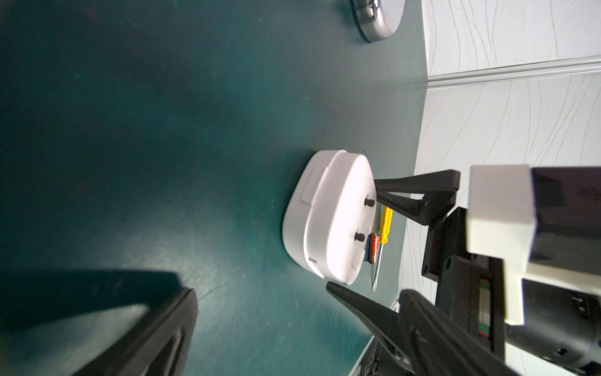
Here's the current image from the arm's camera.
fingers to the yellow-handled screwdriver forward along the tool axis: 0.245m
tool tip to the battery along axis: 0.203m
